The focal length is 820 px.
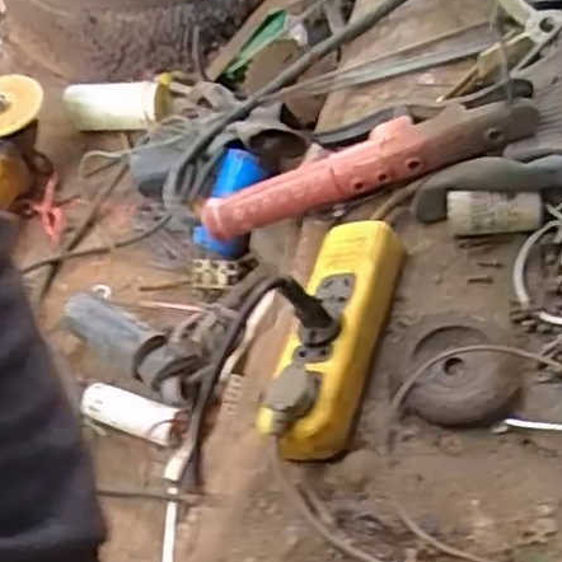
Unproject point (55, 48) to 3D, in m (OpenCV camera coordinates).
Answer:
(-0.305, -0.313, 1.159)

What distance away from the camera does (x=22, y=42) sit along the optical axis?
1.212 metres

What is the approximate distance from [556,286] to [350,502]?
22.3cm

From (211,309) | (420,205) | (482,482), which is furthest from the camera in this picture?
(211,309)

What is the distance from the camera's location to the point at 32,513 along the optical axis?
0.825 ft

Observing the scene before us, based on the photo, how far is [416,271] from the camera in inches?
24.62

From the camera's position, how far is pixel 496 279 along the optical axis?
0.607 m

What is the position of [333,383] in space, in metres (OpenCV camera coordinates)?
(0.036, 0.069, 0.541)

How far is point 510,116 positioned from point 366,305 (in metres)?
0.182

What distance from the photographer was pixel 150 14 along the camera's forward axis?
1.078m

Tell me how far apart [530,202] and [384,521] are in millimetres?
263

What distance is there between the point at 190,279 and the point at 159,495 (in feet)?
0.777

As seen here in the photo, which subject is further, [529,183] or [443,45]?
[443,45]

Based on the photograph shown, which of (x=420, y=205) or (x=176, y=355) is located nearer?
(x=420, y=205)

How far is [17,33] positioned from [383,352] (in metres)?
0.867

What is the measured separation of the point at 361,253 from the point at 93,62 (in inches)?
25.87

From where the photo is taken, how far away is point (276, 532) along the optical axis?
51.3 centimetres

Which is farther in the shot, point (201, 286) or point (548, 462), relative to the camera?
point (201, 286)

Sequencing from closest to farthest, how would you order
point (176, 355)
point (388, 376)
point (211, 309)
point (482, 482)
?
point (482, 482)
point (388, 376)
point (176, 355)
point (211, 309)

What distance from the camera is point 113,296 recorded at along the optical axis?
0.870 metres

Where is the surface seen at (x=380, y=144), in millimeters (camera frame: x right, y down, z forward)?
(79, -107, 650)

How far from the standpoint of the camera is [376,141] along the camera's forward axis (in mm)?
662

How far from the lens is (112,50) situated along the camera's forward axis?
1.100m
